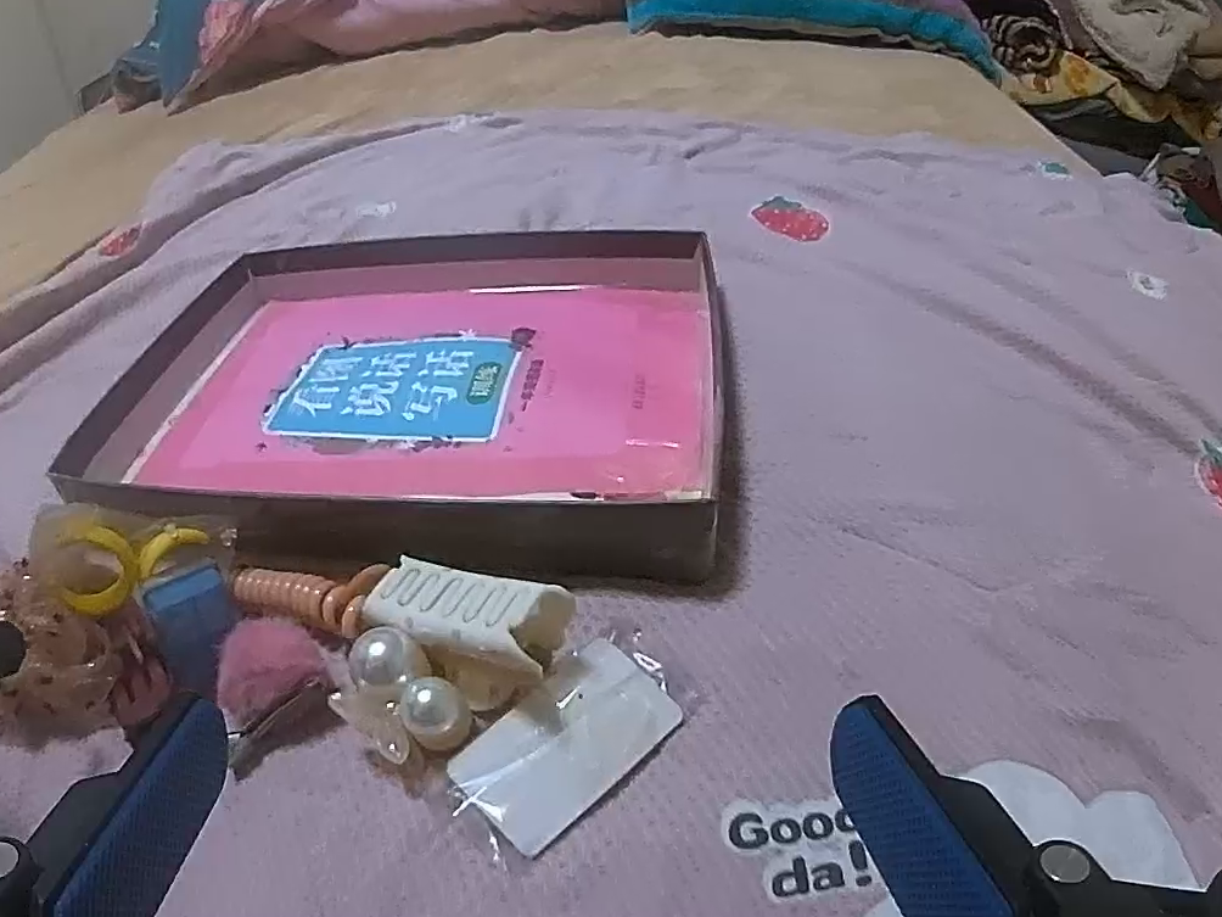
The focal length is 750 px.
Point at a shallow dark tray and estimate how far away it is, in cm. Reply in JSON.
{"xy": [415, 525], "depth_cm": 27.6}
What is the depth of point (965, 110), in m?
0.710
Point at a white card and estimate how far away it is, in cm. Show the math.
Position in the image: (573, 756)
Edge pixels: (521, 702), (607, 796)
Size in pixels = sqrt((607 - 521)^2 + (796 - 702)^2) = 127 px
Physical size ≈ 4.1 cm
Distance = focal length * physical size / size in pixels = 750 * 4.1 / 127 = 24.2 cm
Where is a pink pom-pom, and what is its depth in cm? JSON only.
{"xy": [269, 671], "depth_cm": 23.7}
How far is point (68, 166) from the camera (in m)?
1.066
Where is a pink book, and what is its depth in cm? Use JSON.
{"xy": [439, 403], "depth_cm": 36.6}
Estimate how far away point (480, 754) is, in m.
0.224
